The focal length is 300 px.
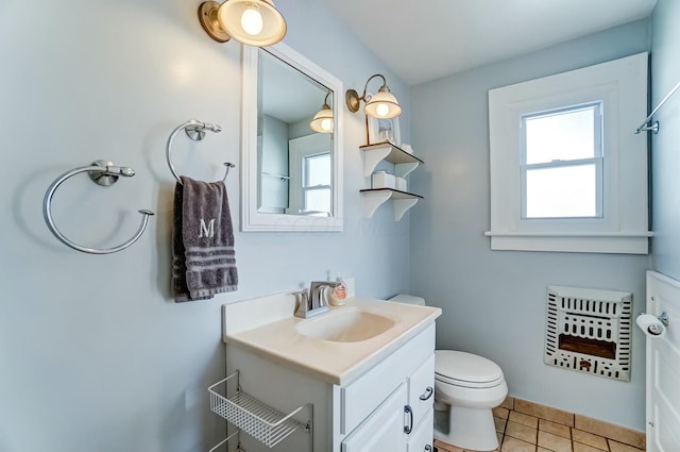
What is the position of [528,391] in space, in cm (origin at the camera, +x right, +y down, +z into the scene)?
(124, 109, 195)

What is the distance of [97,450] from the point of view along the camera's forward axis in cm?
77

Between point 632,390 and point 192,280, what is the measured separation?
238 cm

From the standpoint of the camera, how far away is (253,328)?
1.14 metres

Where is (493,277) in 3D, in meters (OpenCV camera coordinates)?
(1.07, 0.36, 2.07)

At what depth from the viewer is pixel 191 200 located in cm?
89

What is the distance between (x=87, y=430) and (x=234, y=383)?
1.29ft

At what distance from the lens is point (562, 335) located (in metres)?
1.86

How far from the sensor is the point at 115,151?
814 mm

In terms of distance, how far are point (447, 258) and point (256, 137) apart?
1.67m

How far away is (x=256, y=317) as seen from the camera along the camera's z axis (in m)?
1.16

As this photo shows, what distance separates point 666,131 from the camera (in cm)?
140

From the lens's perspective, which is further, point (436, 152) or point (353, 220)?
point (436, 152)

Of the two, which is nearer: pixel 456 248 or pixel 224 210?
pixel 224 210

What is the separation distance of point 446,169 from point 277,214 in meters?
1.51

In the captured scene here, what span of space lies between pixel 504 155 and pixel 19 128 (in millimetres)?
2301

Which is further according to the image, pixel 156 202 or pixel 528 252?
pixel 528 252

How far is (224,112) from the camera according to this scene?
1.08 m

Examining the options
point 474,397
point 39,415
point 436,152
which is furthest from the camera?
point 436,152

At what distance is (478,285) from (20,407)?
2.24m

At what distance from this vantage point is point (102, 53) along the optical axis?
789mm

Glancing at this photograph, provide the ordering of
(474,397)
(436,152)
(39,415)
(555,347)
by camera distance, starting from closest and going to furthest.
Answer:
(39,415), (474,397), (555,347), (436,152)

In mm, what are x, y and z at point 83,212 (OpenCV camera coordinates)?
(-652, -35, 755)
